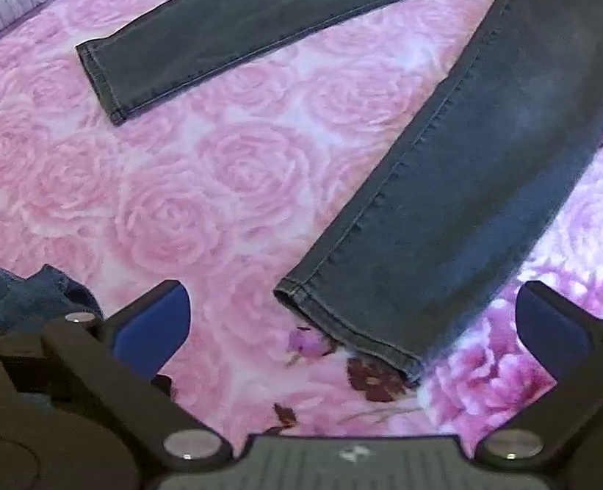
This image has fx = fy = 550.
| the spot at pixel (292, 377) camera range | 43.0cm |
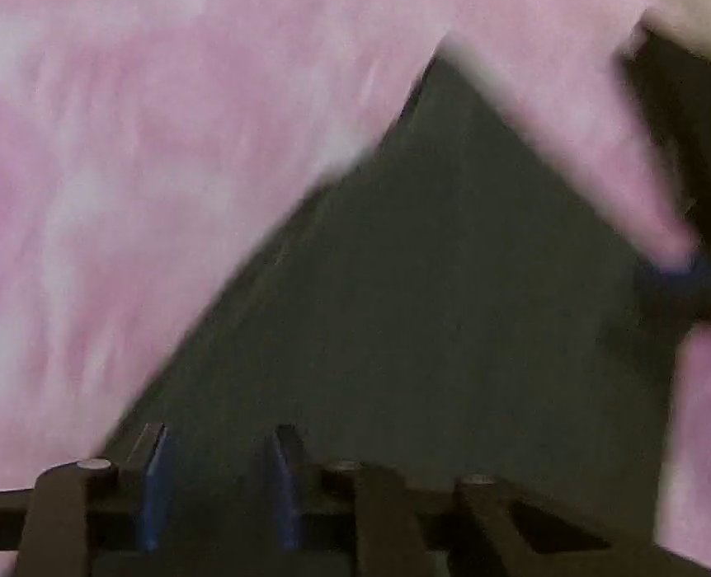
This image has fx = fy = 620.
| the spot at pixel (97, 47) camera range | 24.8cm |
